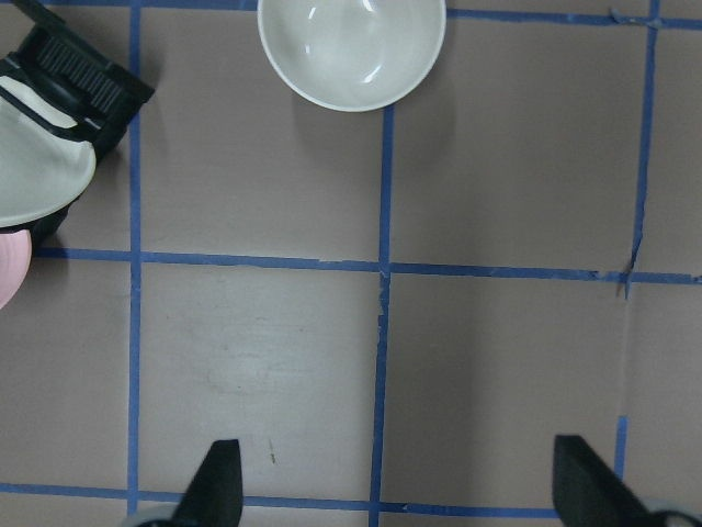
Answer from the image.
What depth does the camera see the spot at (203,210) at? 481 millimeters
Measure the spot at (369,171) to the spot at (386,118), straight line. 52 millimeters
If I'm looking through this camera, how far away is the spot at (366,410)? 497 millimeters
